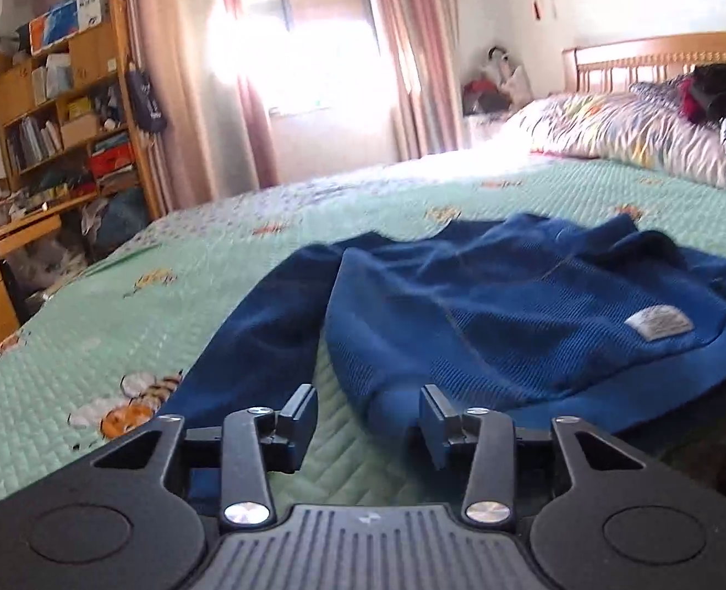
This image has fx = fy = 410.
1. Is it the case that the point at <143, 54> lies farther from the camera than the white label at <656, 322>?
Yes.
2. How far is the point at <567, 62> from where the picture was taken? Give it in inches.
67.8 inches.
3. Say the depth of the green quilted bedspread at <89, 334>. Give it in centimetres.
51.6 centimetres.
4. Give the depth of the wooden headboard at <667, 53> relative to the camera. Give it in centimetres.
108.8 centimetres.
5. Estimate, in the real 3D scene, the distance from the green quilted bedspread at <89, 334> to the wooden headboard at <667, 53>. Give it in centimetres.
200.7 centimetres.
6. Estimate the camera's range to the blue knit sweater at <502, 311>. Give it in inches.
13.3 inches.
